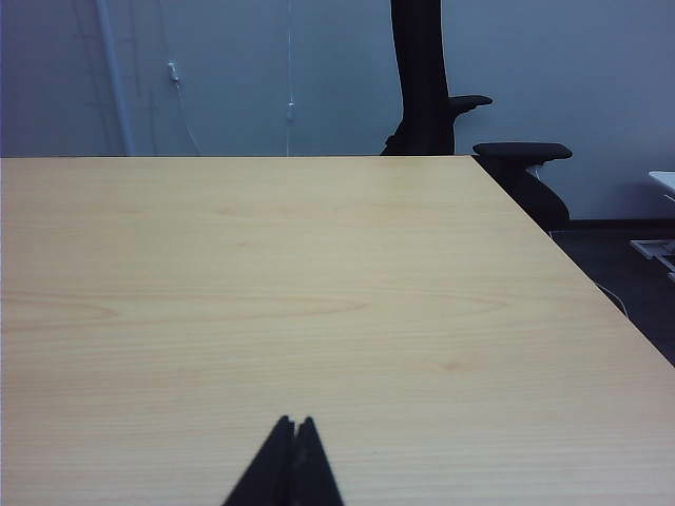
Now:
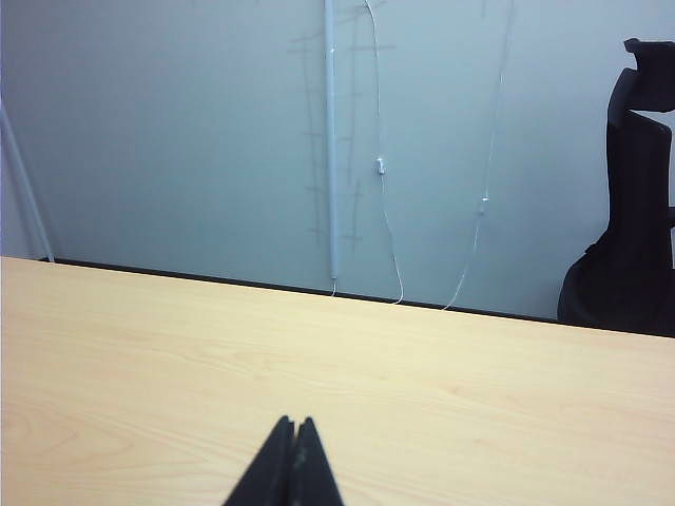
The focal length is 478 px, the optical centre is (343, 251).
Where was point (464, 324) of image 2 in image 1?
[242, 164]
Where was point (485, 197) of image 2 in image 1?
[291, 102]
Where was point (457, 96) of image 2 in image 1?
out of view
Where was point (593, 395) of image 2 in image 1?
[366, 200]
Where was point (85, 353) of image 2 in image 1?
out of view
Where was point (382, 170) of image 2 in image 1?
[175, 76]
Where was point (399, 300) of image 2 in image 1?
hidden
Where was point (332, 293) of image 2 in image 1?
hidden
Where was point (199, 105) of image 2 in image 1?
out of view
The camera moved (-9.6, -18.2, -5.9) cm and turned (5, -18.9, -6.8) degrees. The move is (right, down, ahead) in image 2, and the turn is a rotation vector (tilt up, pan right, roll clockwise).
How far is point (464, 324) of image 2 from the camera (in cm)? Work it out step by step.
In image 1: (242, 164)
Lens distortion: small
Corrected for the turn = (242, 164) rotated by (-5, 18.9, 6.8) degrees = (410, 206)
Parallax in y = 206 - 324 = -118 px
Pixels from centre = 206 - 251 = -45 px
Depth = (focal length × move down - pixels from centre × move ahead) / parallax = (478 × (-18.2) - (-45) × (-5.9)) / (-118) = (-8699.6 - 265.5) / (-118) = -8965.1 / (-118) = 76.0 cm
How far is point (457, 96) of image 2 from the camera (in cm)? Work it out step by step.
In image 1: out of view, so can't triangulate
Estimated depth ≈ 184.9 cm
